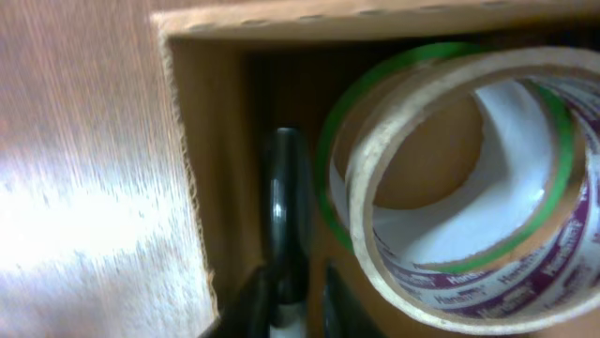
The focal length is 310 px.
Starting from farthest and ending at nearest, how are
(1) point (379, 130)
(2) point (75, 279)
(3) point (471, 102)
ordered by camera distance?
(2) point (75, 279), (3) point (471, 102), (1) point (379, 130)

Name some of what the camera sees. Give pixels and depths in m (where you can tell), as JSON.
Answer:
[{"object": "green-edged roll", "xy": [330, 178]}, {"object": "slim dark pen", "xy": [286, 207], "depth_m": 0.083}]

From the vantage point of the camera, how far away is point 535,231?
0.111 metres

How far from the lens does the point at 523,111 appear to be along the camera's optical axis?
117 mm

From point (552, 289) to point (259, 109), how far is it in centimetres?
13.3

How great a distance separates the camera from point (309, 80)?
154 mm

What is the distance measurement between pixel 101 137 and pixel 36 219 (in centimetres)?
8.2

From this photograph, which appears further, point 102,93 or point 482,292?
point 102,93

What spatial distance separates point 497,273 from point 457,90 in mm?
77

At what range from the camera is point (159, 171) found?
180mm

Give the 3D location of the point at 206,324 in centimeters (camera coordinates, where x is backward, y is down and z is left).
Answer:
(-21.4, 11.1, 6.4)

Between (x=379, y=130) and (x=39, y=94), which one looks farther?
(x=39, y=94)

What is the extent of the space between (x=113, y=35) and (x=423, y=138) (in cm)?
17.1

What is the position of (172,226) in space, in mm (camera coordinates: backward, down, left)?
(-192, 37, 79)

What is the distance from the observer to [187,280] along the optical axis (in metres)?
0.203

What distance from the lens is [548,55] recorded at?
0.238 feet

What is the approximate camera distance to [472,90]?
0.078 metres

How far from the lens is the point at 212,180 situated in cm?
9.0
